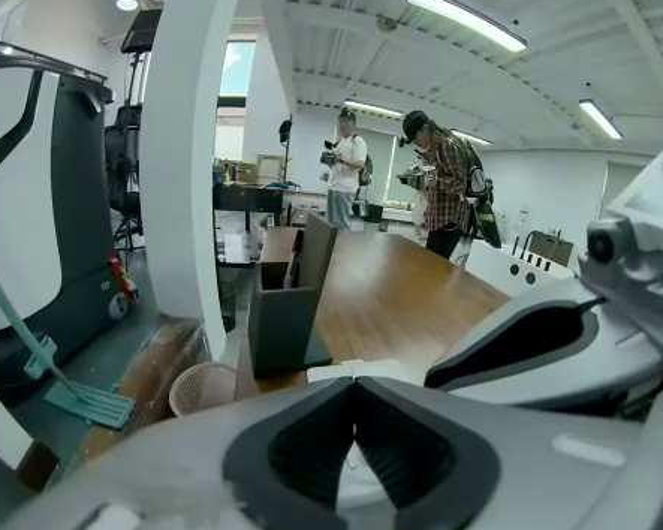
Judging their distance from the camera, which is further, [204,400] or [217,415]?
[204,400]

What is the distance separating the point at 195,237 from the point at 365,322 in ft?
2.61

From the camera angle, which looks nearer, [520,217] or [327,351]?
[327,351]

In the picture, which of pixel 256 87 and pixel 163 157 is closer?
pixel 163 157

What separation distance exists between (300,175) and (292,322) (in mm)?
5268

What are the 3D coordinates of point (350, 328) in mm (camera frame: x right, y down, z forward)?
(28, 95, 327)

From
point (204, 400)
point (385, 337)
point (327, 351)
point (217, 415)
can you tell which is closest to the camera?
point (217, 415)

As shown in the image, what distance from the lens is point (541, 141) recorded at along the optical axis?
317.0cm

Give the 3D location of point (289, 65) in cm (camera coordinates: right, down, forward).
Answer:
(-68.4, -305.2, 276.2)

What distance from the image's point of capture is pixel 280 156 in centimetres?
505.6

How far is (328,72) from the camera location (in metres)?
3.13

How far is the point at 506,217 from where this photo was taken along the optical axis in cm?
425.0

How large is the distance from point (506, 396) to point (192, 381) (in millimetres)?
981

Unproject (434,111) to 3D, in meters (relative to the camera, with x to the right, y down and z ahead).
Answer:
(1.968, -2.987, 3.607)

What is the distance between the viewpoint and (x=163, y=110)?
2.065 feet

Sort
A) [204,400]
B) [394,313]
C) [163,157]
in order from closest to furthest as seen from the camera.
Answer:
[394,313] < [163,157] < [204,400]

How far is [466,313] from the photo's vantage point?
1.282 ft

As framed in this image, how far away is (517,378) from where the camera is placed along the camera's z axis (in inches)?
2.82

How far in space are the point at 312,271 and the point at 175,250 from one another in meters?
0.87

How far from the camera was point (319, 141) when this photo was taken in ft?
15.39

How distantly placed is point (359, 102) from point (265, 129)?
237.0cm

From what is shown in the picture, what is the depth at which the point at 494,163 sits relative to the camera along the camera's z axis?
14.378ft

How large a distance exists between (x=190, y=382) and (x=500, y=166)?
20.828 ft
